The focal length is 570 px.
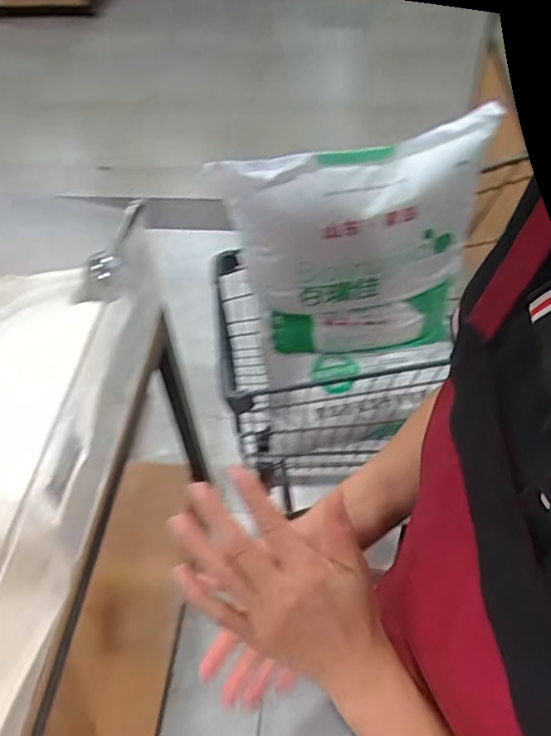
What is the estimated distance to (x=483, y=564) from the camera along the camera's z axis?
0.976 feet

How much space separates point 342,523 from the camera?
35.0cm

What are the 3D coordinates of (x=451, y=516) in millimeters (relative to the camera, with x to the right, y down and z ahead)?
(100, 84, 327)

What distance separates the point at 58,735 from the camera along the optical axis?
3.770ft

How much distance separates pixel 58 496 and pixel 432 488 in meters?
0.47

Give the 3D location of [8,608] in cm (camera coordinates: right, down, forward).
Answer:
(-32.0, 28.8, 68.7)

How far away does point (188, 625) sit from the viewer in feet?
4.26

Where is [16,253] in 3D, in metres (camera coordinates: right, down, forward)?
(-0.567, -0.250, 1.253)

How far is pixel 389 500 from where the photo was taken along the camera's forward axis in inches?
18.60

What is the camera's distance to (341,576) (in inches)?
13.67

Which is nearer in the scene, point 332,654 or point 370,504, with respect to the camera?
point 332,654

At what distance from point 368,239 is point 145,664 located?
101.4 centimetres

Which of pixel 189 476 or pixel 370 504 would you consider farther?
pixel 189 476

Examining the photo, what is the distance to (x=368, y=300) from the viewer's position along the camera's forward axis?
0.99m

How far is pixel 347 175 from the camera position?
841 millimetres

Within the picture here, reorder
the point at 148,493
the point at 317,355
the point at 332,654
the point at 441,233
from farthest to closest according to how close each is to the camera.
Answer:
the point at 148,493 → the point at 317,355 → the point at 441,233 → the point at 332,654

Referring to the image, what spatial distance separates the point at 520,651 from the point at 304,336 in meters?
0.82

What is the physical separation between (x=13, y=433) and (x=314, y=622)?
64.3cm

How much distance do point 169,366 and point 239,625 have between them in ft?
4.05

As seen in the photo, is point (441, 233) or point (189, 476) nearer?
point (441, 233)

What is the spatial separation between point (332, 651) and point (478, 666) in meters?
0.09

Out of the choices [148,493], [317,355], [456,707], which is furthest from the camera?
[148,493]

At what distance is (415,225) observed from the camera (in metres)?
0.90
